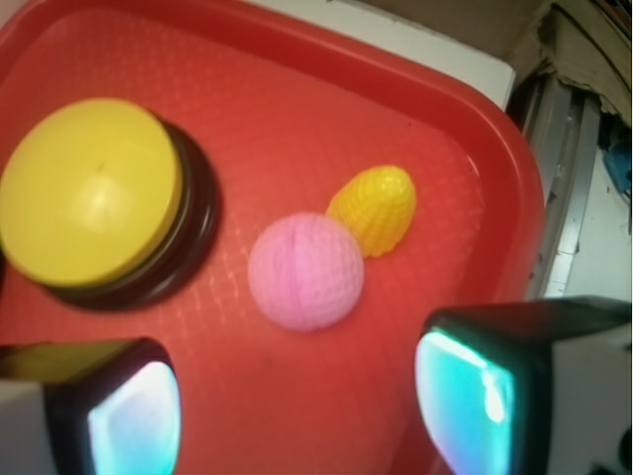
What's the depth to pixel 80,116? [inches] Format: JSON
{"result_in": 4.5}
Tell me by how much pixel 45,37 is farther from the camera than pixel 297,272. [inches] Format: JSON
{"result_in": 2.9}
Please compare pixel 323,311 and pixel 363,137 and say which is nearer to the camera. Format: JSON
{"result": "pixel 323,311"}
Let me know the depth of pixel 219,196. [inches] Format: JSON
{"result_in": 5.7}
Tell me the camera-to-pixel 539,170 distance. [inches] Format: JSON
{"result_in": 5.5}
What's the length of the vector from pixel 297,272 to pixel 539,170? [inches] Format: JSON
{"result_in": 4.9}
